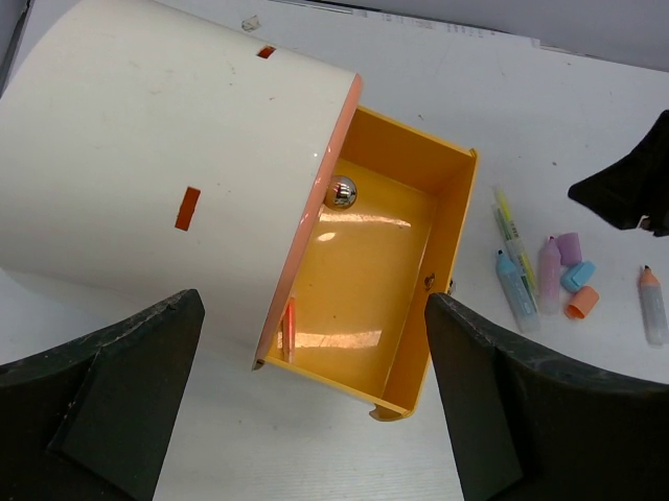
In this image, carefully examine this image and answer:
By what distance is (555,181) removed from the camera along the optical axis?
571 mm

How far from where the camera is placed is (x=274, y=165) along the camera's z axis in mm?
212

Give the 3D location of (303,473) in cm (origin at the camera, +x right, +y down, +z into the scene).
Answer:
(-2.2, 21.2, 39.4)

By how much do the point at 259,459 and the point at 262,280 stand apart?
0.26 meters

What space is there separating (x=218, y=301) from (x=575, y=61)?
0.73 metres

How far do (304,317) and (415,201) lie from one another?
0.16 meters

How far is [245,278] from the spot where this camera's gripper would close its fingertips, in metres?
0.07

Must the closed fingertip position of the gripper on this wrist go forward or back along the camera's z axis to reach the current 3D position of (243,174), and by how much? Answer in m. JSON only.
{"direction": "forward", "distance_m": 0.060}

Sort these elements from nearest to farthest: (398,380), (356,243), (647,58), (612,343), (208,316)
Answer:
(208,316), (398,380), (356,243), (612,343), (647,58)

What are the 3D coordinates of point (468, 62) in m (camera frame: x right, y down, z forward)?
(0.216, -0.293, 0.619)

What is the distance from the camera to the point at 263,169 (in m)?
0.21

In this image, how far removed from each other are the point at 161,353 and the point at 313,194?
0.12 metres

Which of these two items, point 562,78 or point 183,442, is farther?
point 562,78

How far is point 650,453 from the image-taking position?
4.9cm

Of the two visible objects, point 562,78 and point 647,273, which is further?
point 562,78

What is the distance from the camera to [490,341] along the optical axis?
0.308 feet

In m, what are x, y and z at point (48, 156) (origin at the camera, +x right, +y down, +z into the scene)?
(-0.140, -0.050, 0.204)

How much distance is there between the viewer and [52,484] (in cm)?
7.6

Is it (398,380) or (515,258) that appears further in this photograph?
(515,258)

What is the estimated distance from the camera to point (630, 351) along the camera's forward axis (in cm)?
50.5

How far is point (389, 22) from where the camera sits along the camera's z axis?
2.022 ft

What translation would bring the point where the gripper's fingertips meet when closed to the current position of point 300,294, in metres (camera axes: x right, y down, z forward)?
(-0.017, 0.017, 0.198)

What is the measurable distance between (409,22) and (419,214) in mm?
394

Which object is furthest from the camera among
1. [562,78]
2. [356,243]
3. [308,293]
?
[562,78]

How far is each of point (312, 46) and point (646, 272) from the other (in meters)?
0.55

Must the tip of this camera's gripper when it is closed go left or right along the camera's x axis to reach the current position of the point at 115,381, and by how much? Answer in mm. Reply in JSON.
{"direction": "left", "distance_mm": 43}

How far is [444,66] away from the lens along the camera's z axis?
0.61 metres
